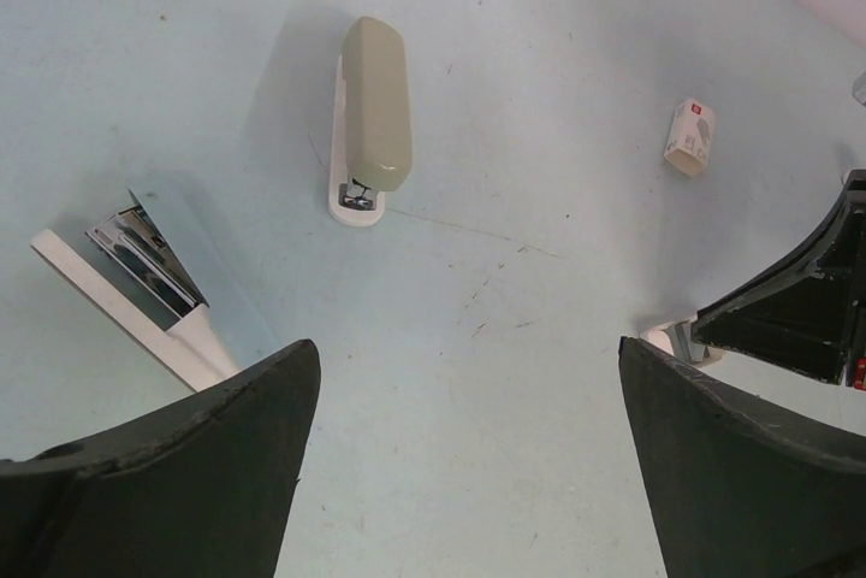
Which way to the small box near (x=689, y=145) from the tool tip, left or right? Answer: right
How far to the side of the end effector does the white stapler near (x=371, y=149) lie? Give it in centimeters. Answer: left by 4.5 centimeters
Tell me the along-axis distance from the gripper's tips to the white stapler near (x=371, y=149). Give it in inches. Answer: approximately 4.6 inches
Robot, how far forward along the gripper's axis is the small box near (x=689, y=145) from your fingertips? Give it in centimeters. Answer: approximately 25.0 centimeters
